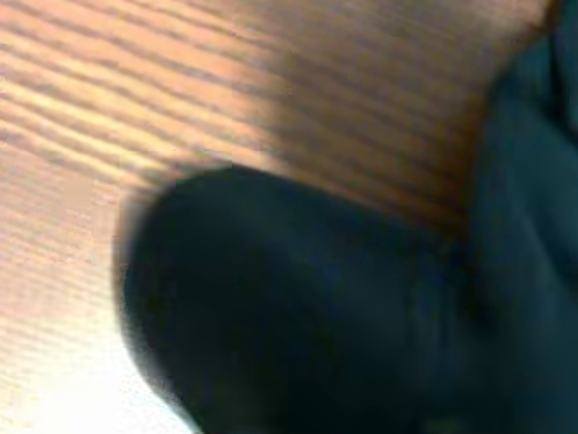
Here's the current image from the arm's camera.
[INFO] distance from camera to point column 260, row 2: 0.248 meters
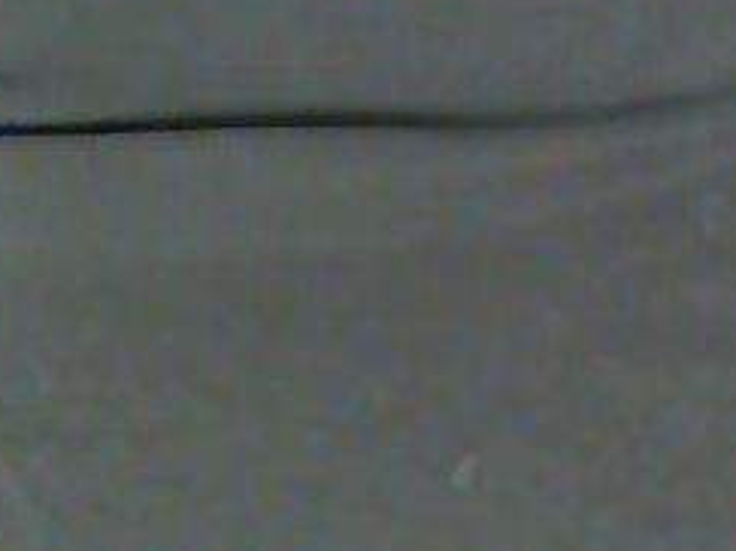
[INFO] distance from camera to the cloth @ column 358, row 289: 0.328 meters
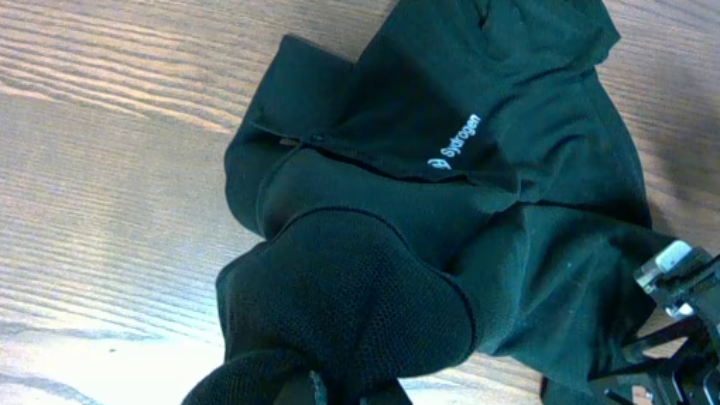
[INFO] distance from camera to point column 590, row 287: 0.384 meters
